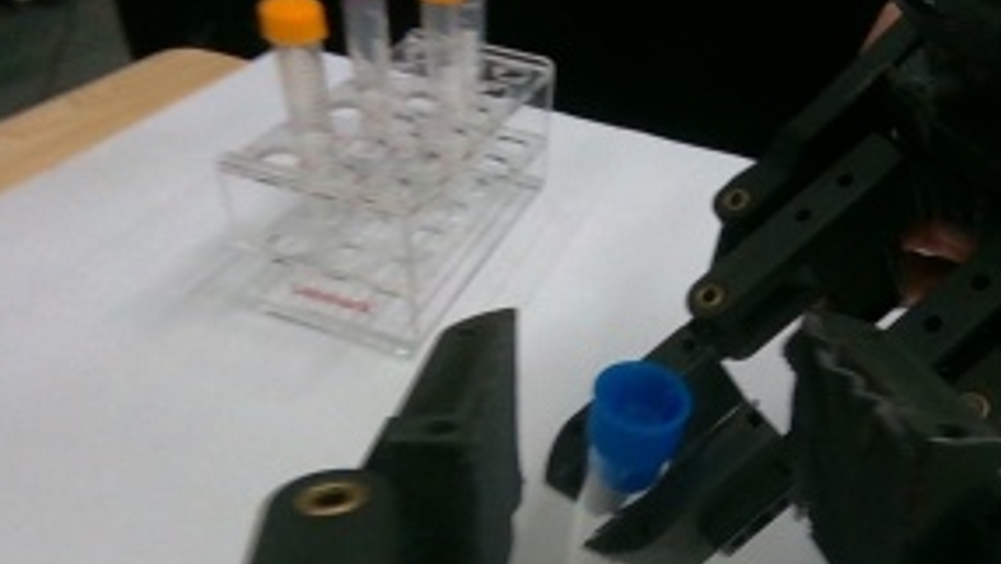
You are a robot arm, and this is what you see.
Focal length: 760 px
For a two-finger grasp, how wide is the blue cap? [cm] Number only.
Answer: 1.5
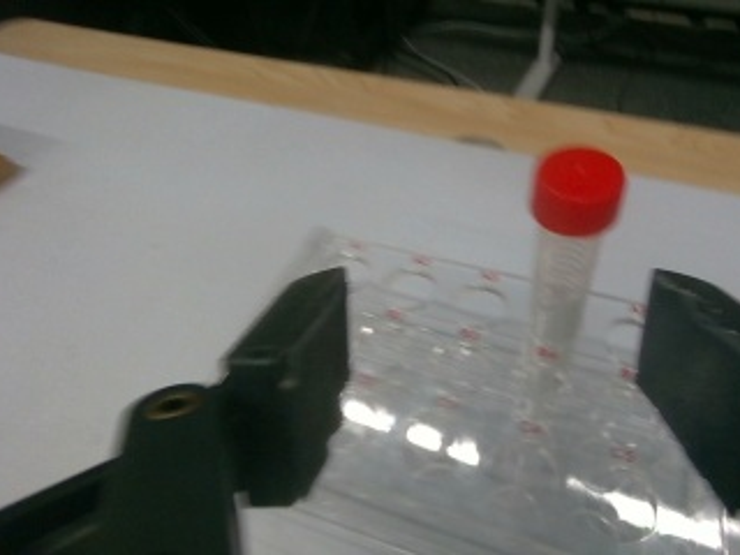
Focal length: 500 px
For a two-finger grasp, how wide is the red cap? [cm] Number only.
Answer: 1.9
